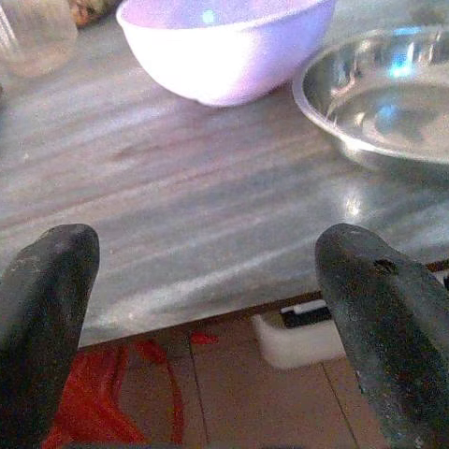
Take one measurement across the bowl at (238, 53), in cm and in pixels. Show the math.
True size ≈ 10.3 cm
Edges: (133, 53), (311, 53)
Size in the image = 311 - 133 = 178 px
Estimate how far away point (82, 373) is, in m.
0.408
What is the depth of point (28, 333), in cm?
6.2
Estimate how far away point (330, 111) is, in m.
0.212
